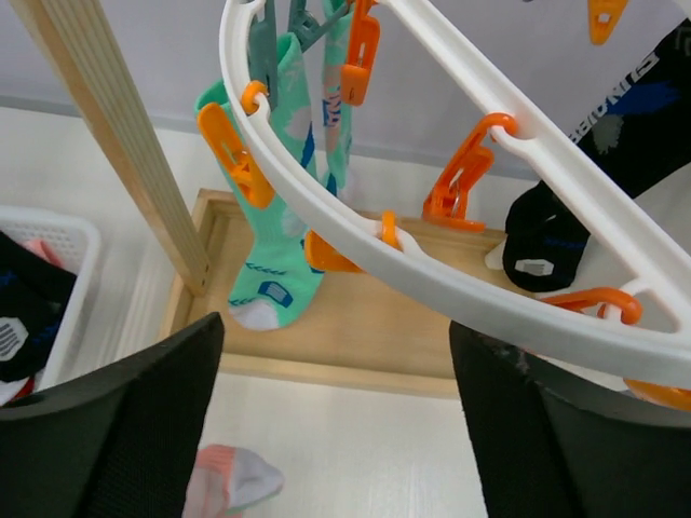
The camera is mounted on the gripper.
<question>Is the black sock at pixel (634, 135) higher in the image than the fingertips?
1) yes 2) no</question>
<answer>1</answer>
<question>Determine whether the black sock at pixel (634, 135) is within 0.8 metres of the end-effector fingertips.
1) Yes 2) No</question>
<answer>1</answer>
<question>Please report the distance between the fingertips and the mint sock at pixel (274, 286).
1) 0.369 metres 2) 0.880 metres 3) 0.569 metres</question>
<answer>1</answer>
